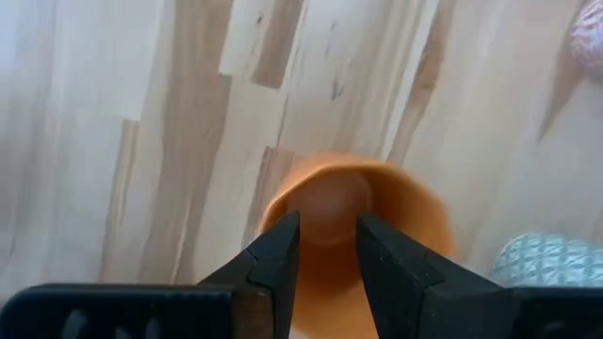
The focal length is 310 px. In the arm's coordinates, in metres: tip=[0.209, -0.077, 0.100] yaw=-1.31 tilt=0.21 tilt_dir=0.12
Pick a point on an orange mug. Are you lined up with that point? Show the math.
Orange mug: at (337, 186)
Spot straight below the gripper: (313, 177)
Offset right in the picture ≈ 0.017 m
Offset up in the picture ≈ -0.007 m
Picture right, in the arm's axes = (cos(yaw), sin(yaw)) = (cos(-1.31), sin(-1.31)) = (0.258, -0.966)
Picture up, in the arm's axes = (-sin(yaw), cos(yaw)) = (0.966, 0.258)
Move = offset right × picture right + offset up × picture up = 0.017 × (0.258, -0.966) + (-0.007) × (0.966, 0.258) = (-0.002, -0.018) m
Target = tip + move = (0.209, -0.077) + (-0.002, -0.018) = (0.207, -0.095) m
Distance to move = √((-0.002)² + (-0.018)²) = 0.018 m
Lined up (within 0.02 m)? 0.018 < 0.02, so yes
